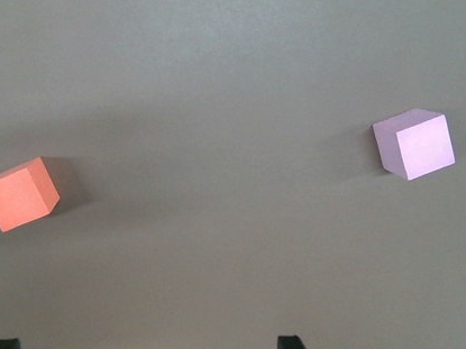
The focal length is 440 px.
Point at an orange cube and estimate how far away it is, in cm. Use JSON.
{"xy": [21, 194], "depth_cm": 49.1}
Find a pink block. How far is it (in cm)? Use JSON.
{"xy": [413, 138], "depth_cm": 49.4}
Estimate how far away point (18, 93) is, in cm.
51.6
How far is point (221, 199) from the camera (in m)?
0.566
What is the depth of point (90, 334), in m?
0.614
